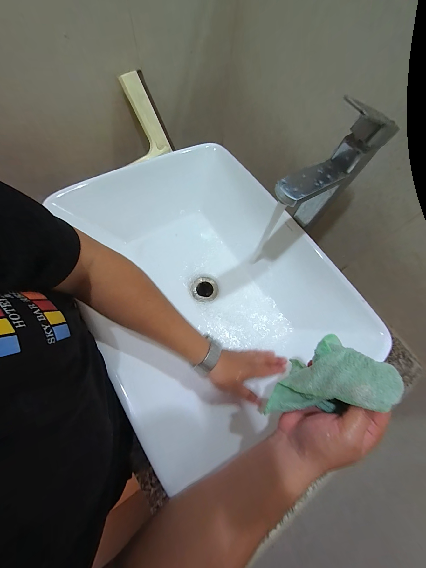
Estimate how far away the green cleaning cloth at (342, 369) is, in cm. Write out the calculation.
Edge pixels: (270, 393), (404, 391)
True size ≈ 14.7 cm
Size in pixels = √((404 - 270)² + (393 - 391)²) = 134 px
Focal length ≈ 210 px
Depth = focal length · true size / size in pixels = 210 · 14.7 / 134 = 23.0 cm
